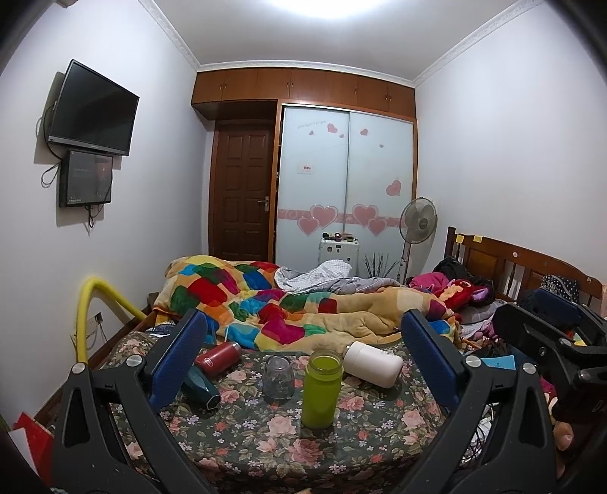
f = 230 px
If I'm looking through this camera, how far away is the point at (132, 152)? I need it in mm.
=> 1280 mm
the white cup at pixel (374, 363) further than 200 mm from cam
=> yes
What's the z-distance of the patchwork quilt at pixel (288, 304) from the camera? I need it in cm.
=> 105.1 cm
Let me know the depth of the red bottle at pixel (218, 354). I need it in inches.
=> 19.2 in
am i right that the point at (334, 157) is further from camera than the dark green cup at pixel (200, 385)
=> yes
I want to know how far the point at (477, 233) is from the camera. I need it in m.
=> 1.360 m
